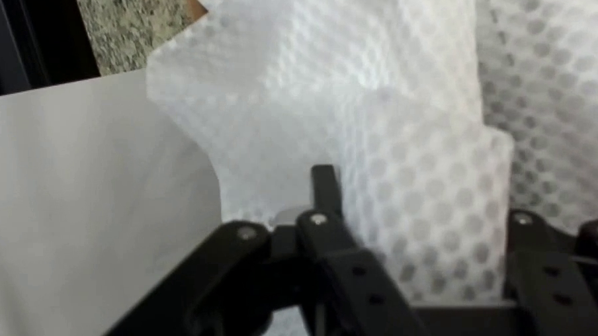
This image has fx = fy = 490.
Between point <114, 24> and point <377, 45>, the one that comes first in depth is point <377, 45>.
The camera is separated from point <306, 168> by 0.171 m.
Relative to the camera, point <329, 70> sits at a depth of 0.161 m.
